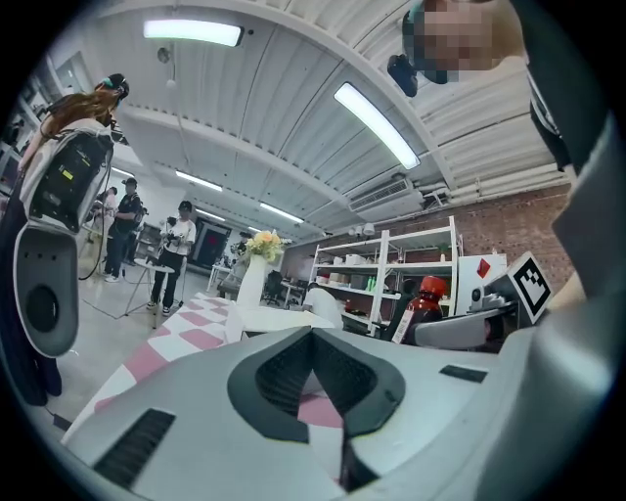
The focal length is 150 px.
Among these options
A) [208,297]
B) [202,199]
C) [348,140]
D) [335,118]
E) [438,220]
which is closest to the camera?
[208,297]

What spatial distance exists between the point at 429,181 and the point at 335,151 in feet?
5.769

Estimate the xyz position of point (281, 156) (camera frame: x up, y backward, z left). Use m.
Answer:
(1.708, -2.418, 0.596)

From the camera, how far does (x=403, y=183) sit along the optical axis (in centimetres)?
204.3

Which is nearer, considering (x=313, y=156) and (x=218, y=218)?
(x=313, y=156)

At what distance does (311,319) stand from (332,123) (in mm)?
2282

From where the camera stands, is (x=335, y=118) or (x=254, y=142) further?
(x=254, y=142)

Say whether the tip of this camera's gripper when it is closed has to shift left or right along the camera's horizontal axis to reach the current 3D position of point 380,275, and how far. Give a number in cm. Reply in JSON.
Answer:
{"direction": "right", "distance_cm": 102.3}

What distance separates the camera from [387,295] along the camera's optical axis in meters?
1.955

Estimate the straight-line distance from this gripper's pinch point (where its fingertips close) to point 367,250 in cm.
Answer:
317.9

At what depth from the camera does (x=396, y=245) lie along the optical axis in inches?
94.77

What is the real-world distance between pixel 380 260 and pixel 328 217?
8.357 feet

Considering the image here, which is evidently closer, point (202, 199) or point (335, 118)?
point (335, 118)

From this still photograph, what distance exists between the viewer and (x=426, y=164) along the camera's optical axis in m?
1.796

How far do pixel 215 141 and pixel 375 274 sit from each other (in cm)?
387.4

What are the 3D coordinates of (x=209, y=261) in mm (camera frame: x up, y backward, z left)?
(-462, -4646, 3720)

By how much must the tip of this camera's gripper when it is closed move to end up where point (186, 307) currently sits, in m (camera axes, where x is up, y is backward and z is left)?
(-0.136, -0.258, 0.416)

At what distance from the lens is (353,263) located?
279.1 centimetres

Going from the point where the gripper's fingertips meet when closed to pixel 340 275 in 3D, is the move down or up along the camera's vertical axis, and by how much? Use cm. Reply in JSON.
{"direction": "down", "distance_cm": 49.6}

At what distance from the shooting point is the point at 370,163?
7.093ft

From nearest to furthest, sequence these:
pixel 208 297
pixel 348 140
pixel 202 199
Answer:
pixel 208 297
pixel 348 140
pixel 202 199

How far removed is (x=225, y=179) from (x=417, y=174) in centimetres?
439.7

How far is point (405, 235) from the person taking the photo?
2.010 meters

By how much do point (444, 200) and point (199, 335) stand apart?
10.263ft

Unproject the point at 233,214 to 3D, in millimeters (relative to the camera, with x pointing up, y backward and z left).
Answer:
(1274, -5032, 2994)

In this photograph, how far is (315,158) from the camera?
233.1cm

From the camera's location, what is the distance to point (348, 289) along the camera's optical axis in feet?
8.473
